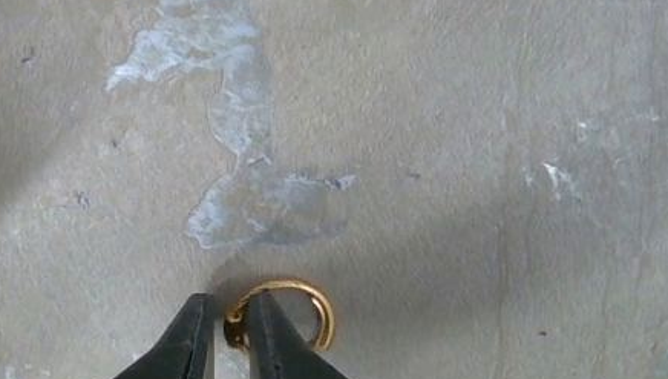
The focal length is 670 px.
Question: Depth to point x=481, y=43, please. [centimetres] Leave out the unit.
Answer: 13.8

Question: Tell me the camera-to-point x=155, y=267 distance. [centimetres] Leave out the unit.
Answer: 14.7

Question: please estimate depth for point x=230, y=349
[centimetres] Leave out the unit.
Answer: 15.3

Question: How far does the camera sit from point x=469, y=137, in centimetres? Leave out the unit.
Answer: 14.2

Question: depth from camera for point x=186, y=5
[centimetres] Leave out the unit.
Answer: 13.3

